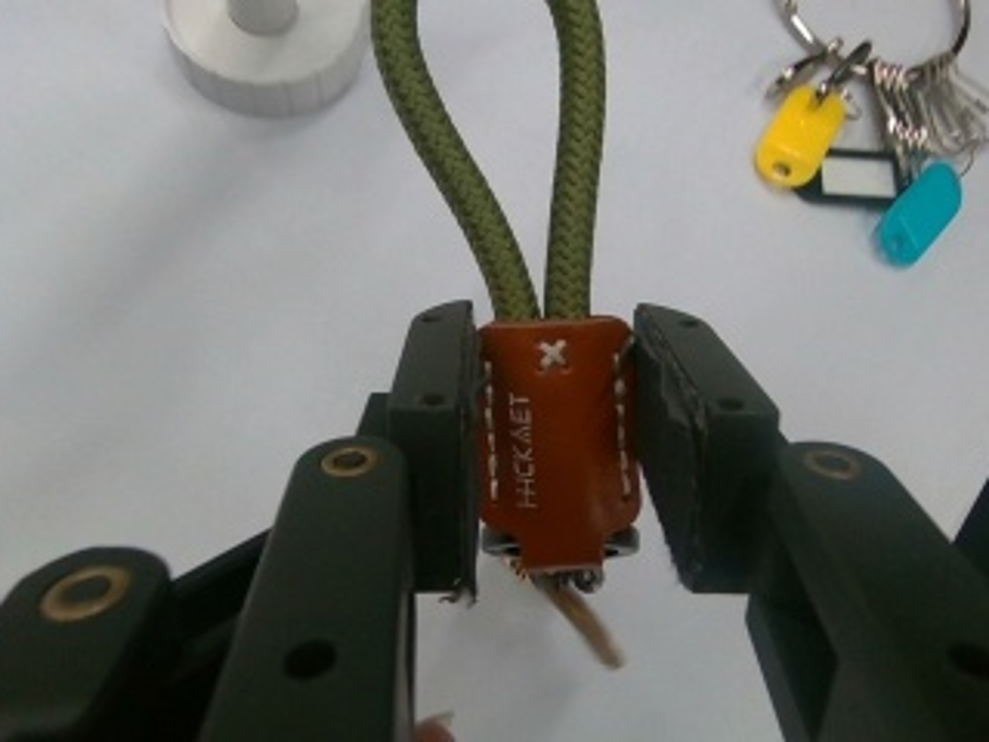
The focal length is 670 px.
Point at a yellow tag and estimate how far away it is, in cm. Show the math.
Position in the image: (802, 131)
Opposite edges: (774, 122), (826, 150)
Size in the image = sqrt((826 - 774)**2 + (150 - 122)**2) = 59 px
Real size ~ 2.1 cm
Distance = focal length * real size / size in the image = 670 * 2.1 / 59 = 23.8 cm
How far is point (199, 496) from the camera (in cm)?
18.0
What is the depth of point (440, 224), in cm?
21.0
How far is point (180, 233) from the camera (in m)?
0.20
